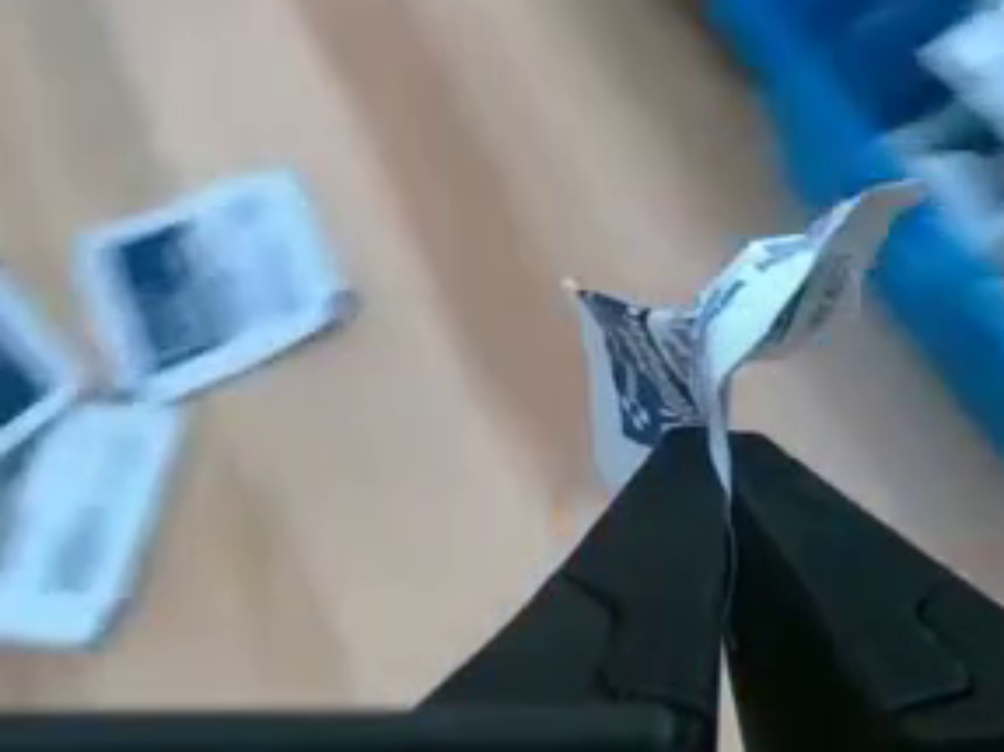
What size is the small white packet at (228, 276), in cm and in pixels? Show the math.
Actual size ≈ 5.1 cm
Edge pixels: (100, 329), (320, 238)
Size in the image = √((320 − 100)² + (329 − 238)²) = 238 px
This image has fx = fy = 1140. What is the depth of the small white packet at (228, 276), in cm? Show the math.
Depth = focal length × actual size / size in the image = 1140 × 5.1 / 238 = 24.4 cm
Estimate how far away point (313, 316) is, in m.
0.247
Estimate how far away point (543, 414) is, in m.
0.233
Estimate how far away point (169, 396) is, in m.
0.238
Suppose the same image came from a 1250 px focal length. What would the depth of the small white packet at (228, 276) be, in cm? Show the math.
Depth = focal length × actual size / size in the image = 1250 × 5.1 / 238 = 26.8 cm
